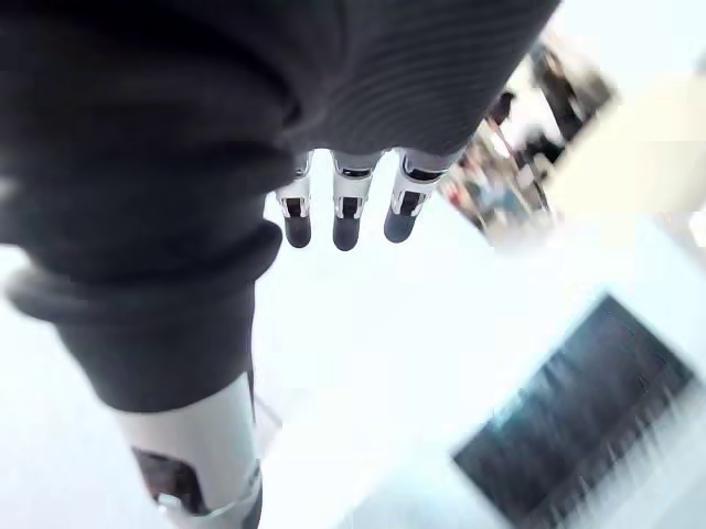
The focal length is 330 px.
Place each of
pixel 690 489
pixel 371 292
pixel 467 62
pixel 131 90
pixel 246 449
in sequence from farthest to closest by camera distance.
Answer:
pixel 371 292 > pixel 690 489 > pixel 246 449 > pixel 467 62 > pixel 131 90

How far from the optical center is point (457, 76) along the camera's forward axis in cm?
6.5

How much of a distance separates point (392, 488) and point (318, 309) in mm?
565

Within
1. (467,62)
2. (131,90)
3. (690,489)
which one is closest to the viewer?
(131,90)

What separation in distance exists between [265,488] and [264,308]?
458 mm

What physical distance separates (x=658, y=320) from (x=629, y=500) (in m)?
0.12

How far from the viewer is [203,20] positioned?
0.04 meters

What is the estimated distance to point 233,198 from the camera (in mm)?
54

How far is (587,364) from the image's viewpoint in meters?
0.22

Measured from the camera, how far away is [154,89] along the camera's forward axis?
3.9 cm

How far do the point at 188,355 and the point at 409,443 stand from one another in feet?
0.69

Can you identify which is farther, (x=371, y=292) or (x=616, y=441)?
(x=371, y=292)

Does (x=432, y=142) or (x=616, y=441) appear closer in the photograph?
(x=432, y=142)

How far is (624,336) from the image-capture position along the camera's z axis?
214 mm

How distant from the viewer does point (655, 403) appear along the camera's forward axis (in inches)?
8.30

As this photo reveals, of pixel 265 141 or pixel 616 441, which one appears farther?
pixel 616 441

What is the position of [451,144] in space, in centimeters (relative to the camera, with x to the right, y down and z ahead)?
(2.8, -3.5, 8.8)

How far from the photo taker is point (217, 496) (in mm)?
81

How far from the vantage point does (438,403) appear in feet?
0.76

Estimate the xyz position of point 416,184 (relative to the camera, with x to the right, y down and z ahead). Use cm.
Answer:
(3.0, -3.9, 14.0)

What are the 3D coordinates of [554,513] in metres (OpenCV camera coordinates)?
(0.138, 0.155, 0.217)

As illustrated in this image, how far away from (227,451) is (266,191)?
0.06m

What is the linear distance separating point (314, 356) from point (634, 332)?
2.088 ft
